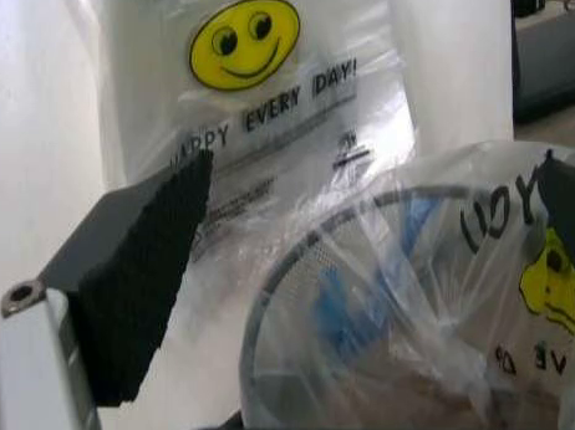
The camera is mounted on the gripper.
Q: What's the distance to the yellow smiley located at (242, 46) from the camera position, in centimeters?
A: 37.8 centimeters
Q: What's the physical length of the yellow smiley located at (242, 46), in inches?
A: 4.2 inches
